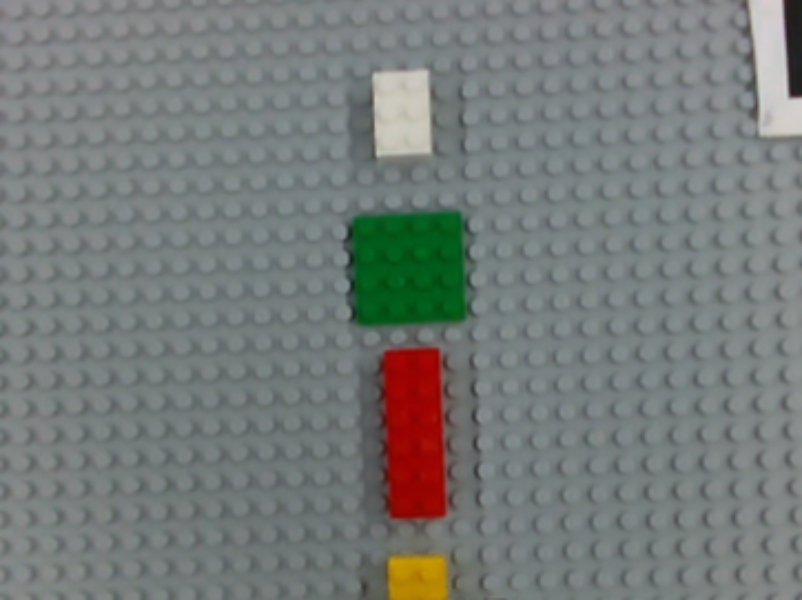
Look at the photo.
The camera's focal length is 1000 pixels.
Jaw opening for the red block (millimeters)?

15 mm

The red block length (millimeters)?

46 mm

What's the distance to the baseplate @ (45, 392) from the camera position (millimeters)?

293 mm

